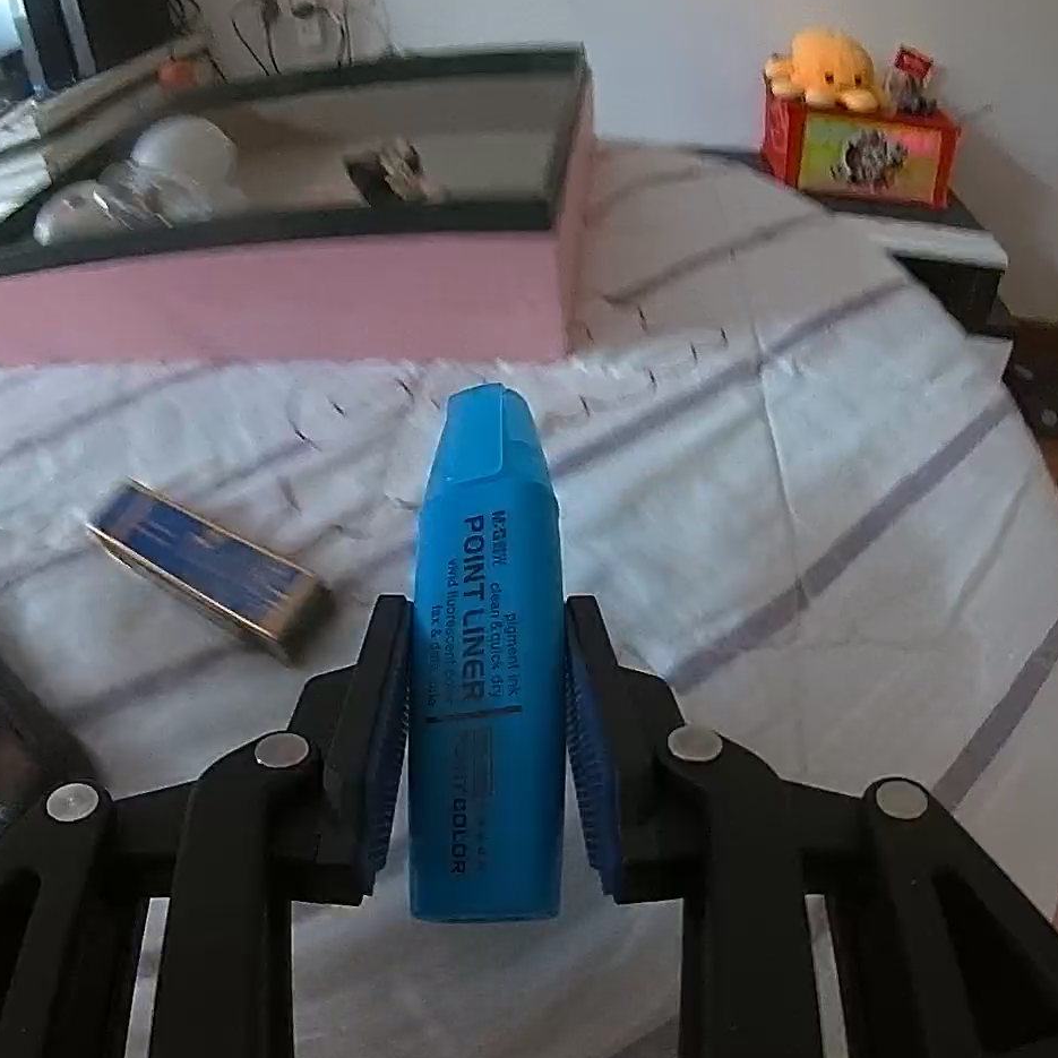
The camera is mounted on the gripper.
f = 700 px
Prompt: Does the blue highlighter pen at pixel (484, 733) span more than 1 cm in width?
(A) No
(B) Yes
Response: B

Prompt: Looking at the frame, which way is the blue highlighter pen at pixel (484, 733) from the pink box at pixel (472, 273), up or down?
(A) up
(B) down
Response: B

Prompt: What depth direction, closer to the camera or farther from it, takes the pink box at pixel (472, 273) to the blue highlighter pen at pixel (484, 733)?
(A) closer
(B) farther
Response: A

